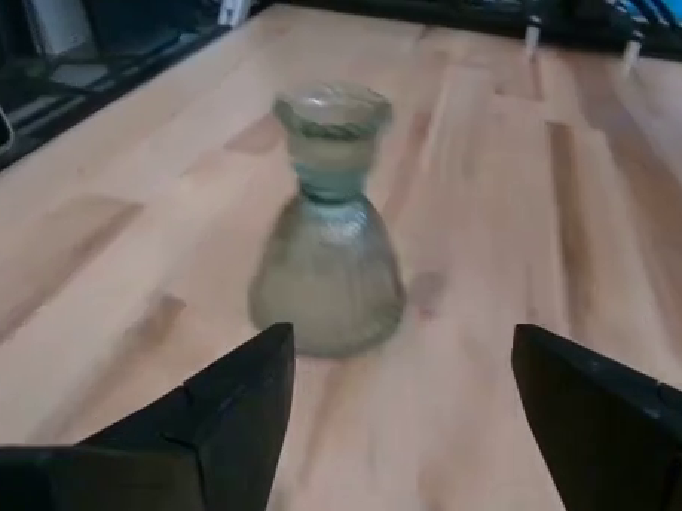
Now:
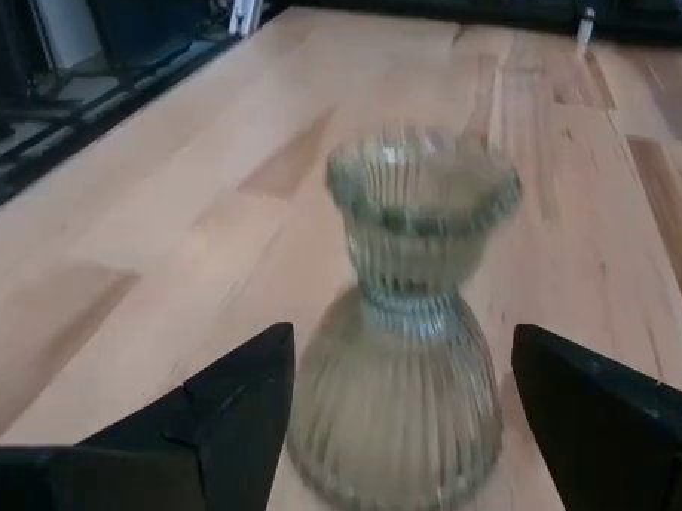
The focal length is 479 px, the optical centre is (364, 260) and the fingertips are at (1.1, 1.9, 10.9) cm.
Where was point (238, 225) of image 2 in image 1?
[220, 173]
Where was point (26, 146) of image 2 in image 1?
[47, 109]
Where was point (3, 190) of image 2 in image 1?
[30, 142]
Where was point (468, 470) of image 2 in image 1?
[371, 324]
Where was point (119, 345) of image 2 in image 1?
[129, 251]
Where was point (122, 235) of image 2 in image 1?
[128, 178]
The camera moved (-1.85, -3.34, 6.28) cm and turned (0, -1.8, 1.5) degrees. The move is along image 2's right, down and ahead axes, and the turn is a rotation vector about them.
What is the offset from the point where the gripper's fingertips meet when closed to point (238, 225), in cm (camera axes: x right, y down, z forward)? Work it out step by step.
Same point in image 1: (220, 173)
Lens distortion: small
Corrected for the turn = (220, 173) rotated by (0, 1.8, -1.5) degrees = (234, 177)
Parallax in y = 177 − 225 = -48 px
Pixels from centre = 177 − 260 = -83 px
Depth = (focal length × move down − pixels from centre × move ahead) ÷ parallax = (479 × (-3.34) − (-83) × 6.28) ÷ (-48) = (-1599.86 − (-521.24)) ÷ (-48) = -1078.62 ÷ (-48) = 22.5 cm
Right of the camera = (x − centre x) × depth ÷ focal length = (238 − 364) × 22.5 ÷ 479 = -5.9 cm
Down from the camera = (y − centre y) × depth ÷ focal length = (225 − 260) × 22.5 ÷ 479 = -1.6 cm
From the fingertips = (right, down, depth) − fingertips = (-5.9, -1.6, 22.5) − (1.1, 1.9, 10.9) = (-7.0, -3.5, 11.6) cm
Between the fingers? no
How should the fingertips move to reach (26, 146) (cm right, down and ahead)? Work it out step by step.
Same point in image 1: (47, 109)
Lens distortion: small
Corrected for the turn = (47, 109) rotated by (0, 1.8, -1.5) degrees = (64, 120)
Parallax in x = 64 − 26 = 38 px
Pixels from centre = 64 − 364 = -300 px
Depth = (focal length × move right − pixels from centre × move ahead) ÷ parallax = (479 × (-1.85) − (-300) × 6.28) ÷ 38 = (-886.15 − (-1884)) ÷ 38 = 997.85 ÷ 38 = 26.3 cm
Right of the camera ≈ -18.9 cm
Down from the camera ≈ -6.3 cm
From the fingertips = (right, down, depth) − fingertips = (-18.9, -6.3, 26.3) − (1.1, 1.9, 10.9) = (-20.0, -8.2, 15.4) cm
Between the fingers? no
